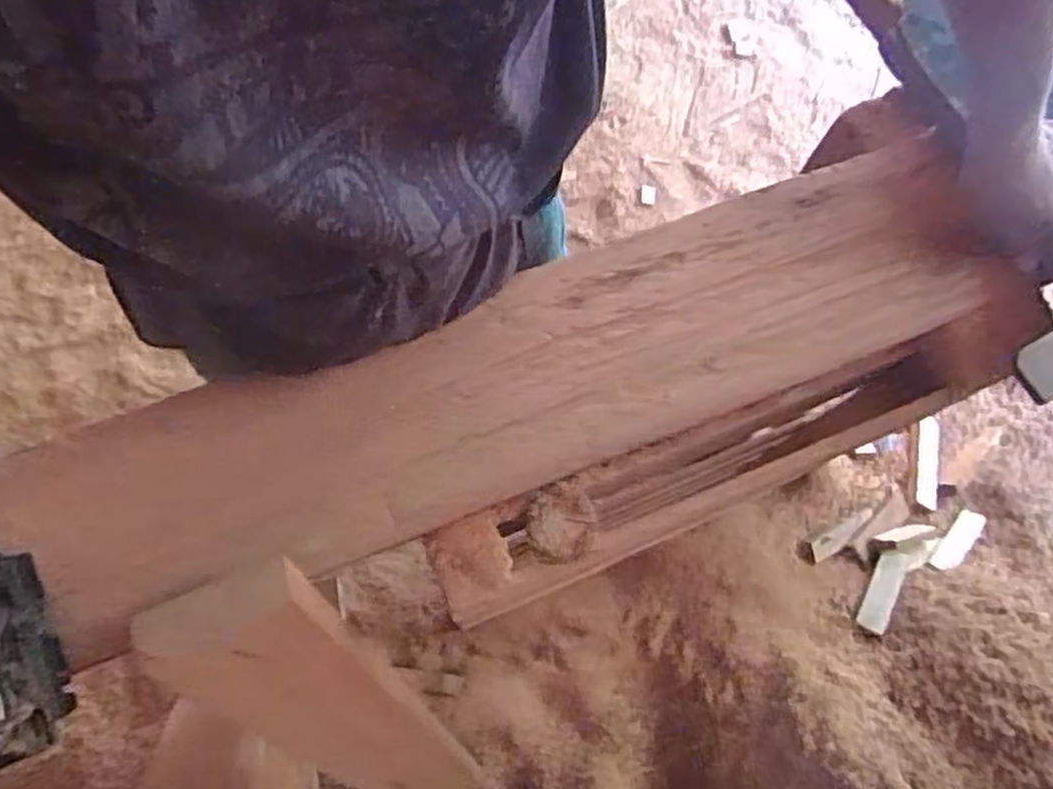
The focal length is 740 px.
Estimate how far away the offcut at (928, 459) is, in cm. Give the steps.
Endpoints: (928, 416), (926, 510)
Real span ≈ 15.0 cm
Span in pixels = sqrt((928 - 926)^2 + (510 - 416)^2) = 94 px
Distance from the camera = focal length * real span / span in pixels = 740 * 15.0 / 94 = 118.1 cm
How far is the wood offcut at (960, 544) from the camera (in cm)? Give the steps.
Endpoints: (977, 512), (936, 571)
Real span ≈ 10.6 cm
Span in pixels = sqrt((977 - 936)^2 + (571 - 512)^2) = 72 px
Distance from the camera = focal length * real span / span in pixels = 740 * 10.6 / 72 = 108.9 cm
